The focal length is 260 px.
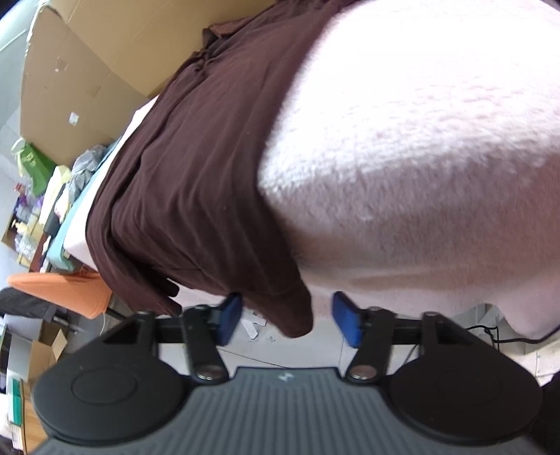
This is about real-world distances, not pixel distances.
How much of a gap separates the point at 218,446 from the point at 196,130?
17.3 centimetres

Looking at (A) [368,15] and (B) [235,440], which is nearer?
(B) [235,440]

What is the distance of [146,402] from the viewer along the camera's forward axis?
0.145ft

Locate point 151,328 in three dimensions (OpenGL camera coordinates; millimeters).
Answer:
(-48, -35, -80)

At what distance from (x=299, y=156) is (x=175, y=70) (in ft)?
2.067

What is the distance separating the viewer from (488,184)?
6.5 cm

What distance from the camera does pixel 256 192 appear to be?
0.109 meters

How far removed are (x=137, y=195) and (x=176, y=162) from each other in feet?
0.154

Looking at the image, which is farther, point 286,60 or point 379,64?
point 286,60

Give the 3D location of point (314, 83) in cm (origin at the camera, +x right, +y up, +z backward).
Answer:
(1.5, 8.0, -12.2)

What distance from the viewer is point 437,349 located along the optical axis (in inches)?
2.52

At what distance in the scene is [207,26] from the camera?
39.9 centimetres

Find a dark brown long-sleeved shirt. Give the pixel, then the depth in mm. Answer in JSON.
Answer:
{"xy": [203, 168], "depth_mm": 123}

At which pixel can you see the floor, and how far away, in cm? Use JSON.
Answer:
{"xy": [273, 347], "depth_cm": 88.9}

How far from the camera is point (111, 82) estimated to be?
596mm

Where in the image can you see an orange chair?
(60, 290)

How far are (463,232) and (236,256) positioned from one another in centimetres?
10.5

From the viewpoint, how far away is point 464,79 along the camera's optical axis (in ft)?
0.230

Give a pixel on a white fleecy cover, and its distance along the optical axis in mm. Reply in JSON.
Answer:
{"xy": [402, 157], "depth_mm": 77}

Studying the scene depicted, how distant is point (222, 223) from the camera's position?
11.7 cm
